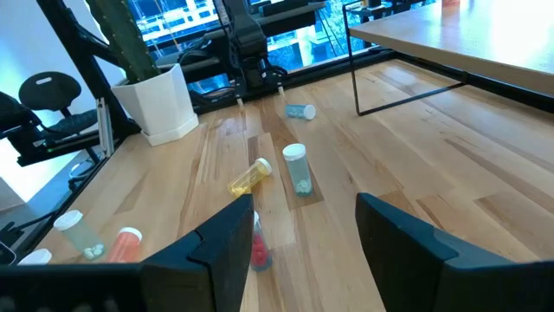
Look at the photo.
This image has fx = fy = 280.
Which side of the white cap at (x=295, y=151) is the inner side, facing the white planter, in the image, right or left? -> left
A robot must accept the correct claim about distance to the camera. Which does it accept: the white cap at (x=295, y=151) is nearer or the white planter is nearer? -> the white cap is nearer
Does the white cap at (x=295, y=151) sit sideways between the white planter and the image's left edge? -> no
Would it be accurate to say the white planter is farther from the camera than the white cap at (x=295, y=151)? -> yes
